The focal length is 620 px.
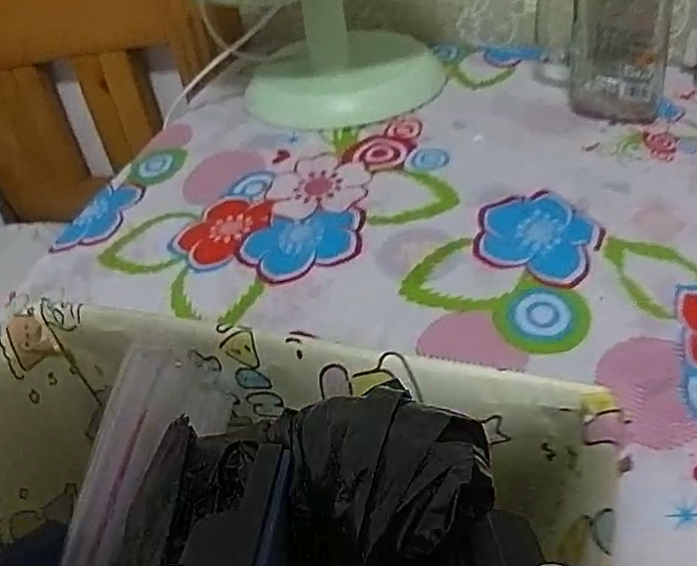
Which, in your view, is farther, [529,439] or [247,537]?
[529,439]

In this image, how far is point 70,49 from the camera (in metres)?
0.656

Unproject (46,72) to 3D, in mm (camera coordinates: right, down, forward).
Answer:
(-400, -282, 712)

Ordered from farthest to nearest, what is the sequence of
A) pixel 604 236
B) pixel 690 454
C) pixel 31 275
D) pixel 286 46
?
pixel 286 46, pixel 31 275, pixel 604 236, pixel 690 454

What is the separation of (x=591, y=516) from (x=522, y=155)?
322 mm

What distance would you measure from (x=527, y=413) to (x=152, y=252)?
0.287 metres

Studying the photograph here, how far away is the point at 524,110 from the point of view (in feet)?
1.476

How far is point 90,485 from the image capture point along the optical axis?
0.509 ft

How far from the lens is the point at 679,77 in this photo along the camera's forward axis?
0.476 meters

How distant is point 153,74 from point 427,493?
708 mm

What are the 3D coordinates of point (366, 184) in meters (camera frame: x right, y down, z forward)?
(0.012, -0.064, 0.399)

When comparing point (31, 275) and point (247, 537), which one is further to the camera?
point (31, 275)

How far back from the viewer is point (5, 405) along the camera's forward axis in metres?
0.184

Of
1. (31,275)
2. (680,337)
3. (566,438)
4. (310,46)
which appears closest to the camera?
(566,438)

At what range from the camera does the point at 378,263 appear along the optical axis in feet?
1.111

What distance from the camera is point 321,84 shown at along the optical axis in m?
0.477

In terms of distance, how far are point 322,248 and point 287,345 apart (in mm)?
192

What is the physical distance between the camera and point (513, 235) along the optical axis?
341 millimetres

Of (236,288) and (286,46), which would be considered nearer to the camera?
(236,288)

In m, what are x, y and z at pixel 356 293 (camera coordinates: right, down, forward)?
(0.004, 0.005, 0.323)

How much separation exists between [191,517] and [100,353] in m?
0.101

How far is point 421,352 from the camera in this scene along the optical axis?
0.287 meters

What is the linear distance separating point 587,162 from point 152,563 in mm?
370
